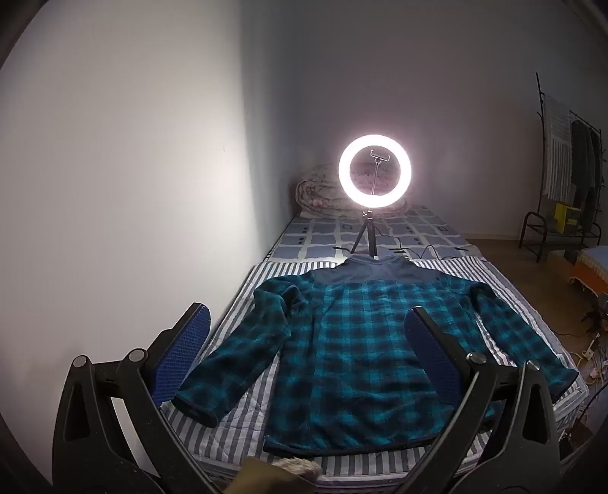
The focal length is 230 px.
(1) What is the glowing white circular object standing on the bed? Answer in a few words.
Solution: A ring light
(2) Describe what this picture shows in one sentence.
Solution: A checked long-sleeved shirt is spread out on a bed in front of a lit ring light, with the two jaws of a gripper in the foreground.
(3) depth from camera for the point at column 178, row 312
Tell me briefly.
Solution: The point at column 178, row 312 sits about 43.1cm away.
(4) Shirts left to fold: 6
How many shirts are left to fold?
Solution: There are 6 shirts left to fold.
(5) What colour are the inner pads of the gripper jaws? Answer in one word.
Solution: Blue
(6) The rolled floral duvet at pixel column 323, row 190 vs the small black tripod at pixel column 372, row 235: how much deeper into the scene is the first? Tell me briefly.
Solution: Around 49.7cm, I think.
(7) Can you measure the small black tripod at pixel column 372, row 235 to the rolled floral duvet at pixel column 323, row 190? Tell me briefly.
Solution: Estimated: 59.4cm.
